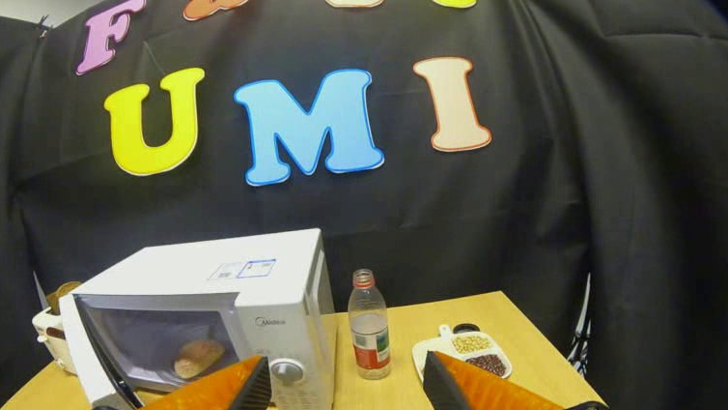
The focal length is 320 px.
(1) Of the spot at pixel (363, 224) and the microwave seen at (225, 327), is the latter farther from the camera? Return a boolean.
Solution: false
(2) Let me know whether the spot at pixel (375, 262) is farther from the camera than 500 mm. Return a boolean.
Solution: true
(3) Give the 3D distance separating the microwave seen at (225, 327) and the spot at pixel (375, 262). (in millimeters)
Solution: ~473 mm
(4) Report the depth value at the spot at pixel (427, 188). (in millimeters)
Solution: ~748 mm
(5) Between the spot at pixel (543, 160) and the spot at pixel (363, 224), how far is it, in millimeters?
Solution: ~519 mm
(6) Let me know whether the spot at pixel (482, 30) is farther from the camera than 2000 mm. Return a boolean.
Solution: false
